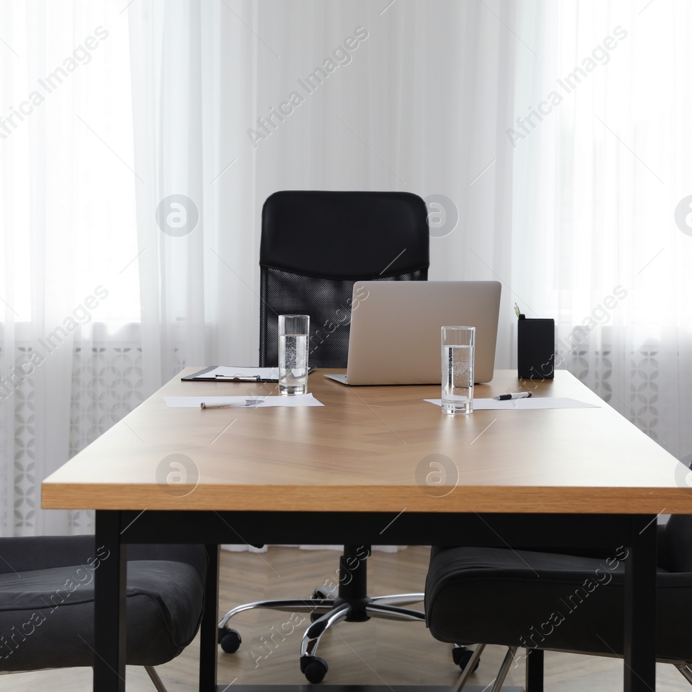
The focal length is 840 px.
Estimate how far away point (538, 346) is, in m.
2.008
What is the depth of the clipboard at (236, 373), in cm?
196.5
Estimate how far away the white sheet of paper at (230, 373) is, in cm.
205.9
